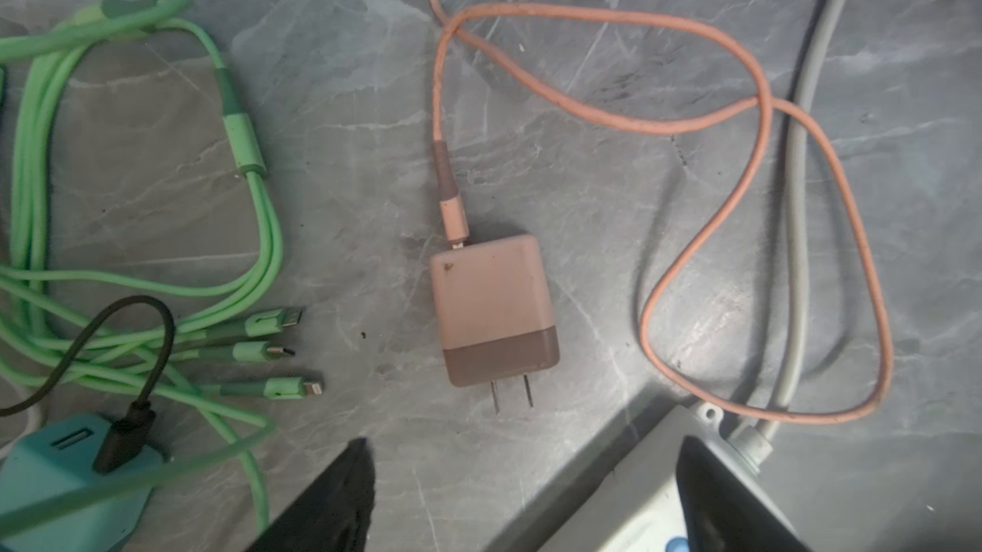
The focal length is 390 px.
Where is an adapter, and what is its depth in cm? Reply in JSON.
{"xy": [493, 302], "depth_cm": 13.6}
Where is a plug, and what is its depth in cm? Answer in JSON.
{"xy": [125, 441], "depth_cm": 14.3}
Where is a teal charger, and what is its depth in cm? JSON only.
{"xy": [98, 532], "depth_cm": 14.1}
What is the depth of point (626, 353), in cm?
16.2
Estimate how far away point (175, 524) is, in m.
0.16
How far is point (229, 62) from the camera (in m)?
0.16
